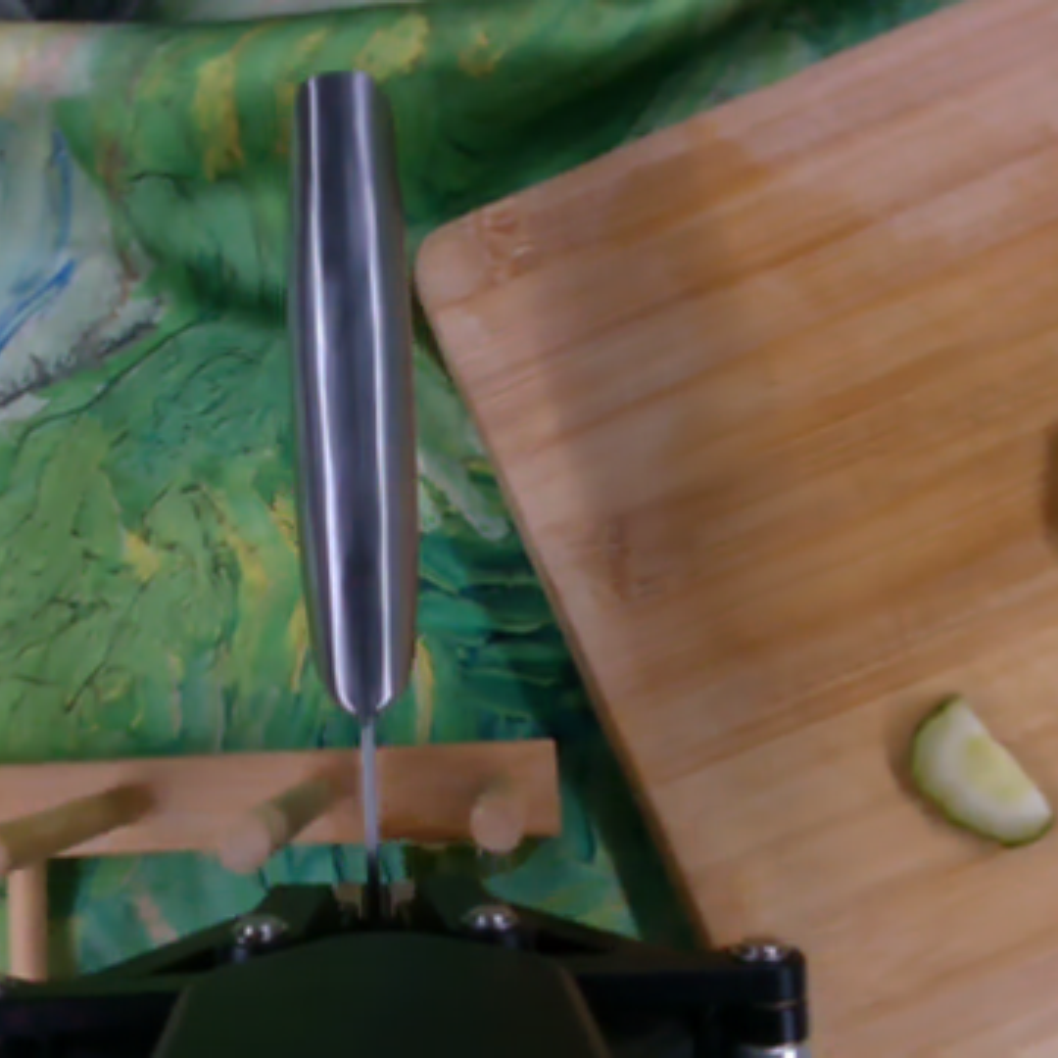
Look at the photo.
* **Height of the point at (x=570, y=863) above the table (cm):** 0.0
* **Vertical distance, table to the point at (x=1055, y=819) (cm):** 1.5
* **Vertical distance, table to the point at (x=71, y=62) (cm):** 3.6
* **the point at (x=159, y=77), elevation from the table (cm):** 3.7
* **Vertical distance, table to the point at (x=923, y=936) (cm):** 1.6
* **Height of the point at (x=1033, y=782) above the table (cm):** 1.5
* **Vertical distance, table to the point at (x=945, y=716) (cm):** 1.7
